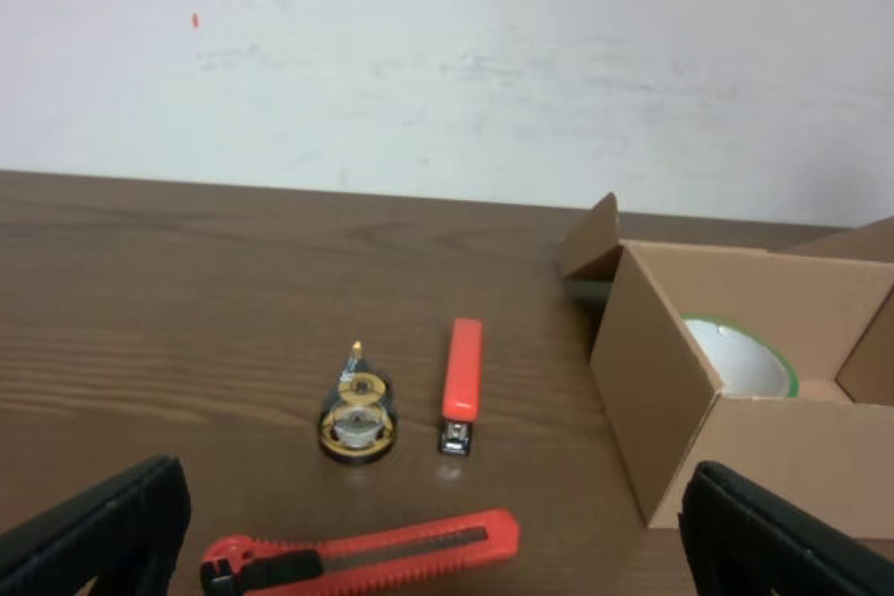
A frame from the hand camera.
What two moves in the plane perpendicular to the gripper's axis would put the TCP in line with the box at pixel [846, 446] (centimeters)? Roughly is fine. It's 19 cm right and 9 cm down.
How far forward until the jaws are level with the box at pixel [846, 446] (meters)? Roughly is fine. 0.11 m along the approach axis.
